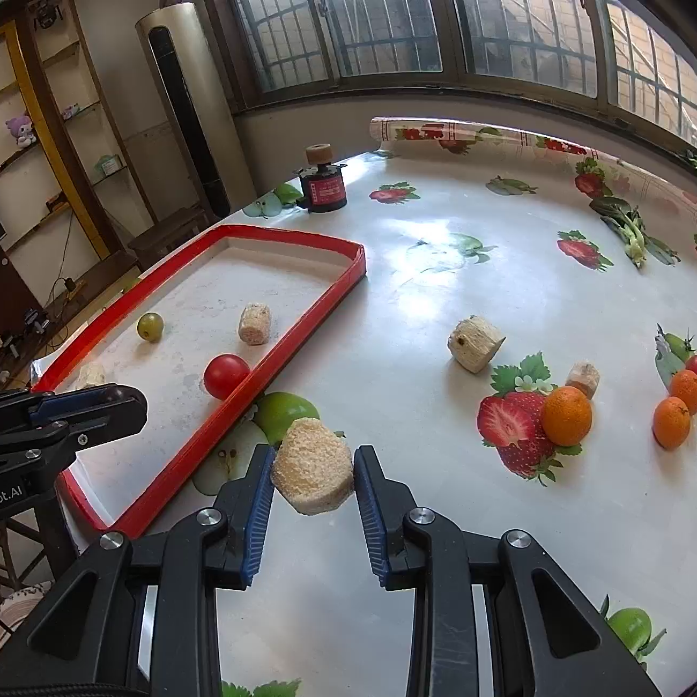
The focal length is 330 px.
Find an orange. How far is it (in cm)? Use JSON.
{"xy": [566, 412], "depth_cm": 14.3}
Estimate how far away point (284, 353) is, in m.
0.226
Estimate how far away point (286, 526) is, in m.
0.167
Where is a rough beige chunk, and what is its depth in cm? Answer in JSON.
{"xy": [310, 473], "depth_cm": 10.3}
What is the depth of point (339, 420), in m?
0.204
